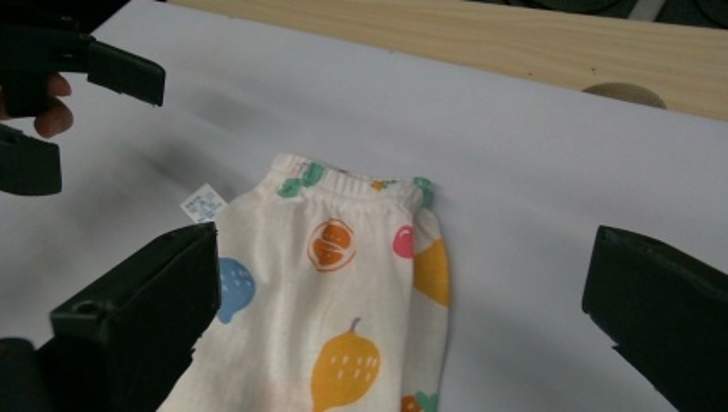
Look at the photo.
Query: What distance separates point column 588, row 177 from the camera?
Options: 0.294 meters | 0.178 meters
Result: 0.178 meters
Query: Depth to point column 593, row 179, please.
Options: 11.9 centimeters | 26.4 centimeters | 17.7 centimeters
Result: 17.7 centimeters
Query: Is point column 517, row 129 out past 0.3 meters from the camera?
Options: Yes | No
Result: No
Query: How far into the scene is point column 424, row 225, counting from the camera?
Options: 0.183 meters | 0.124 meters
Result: 0.183 meters
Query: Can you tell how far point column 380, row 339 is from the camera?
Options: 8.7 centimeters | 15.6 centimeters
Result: 15.6 centimeters
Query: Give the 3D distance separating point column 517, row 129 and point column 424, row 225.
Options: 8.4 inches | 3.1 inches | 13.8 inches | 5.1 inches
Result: 3.1 inches
